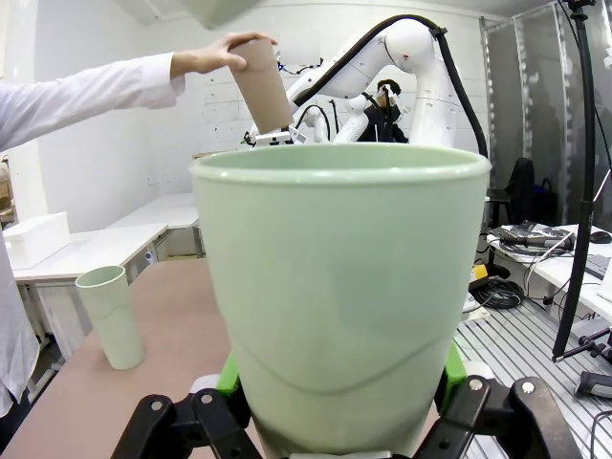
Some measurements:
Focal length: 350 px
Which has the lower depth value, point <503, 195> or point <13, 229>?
Point <13, 229>
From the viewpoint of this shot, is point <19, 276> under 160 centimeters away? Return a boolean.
True
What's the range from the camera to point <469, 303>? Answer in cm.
Around 86 centimeters
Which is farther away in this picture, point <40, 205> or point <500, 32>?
Point <500, 32>
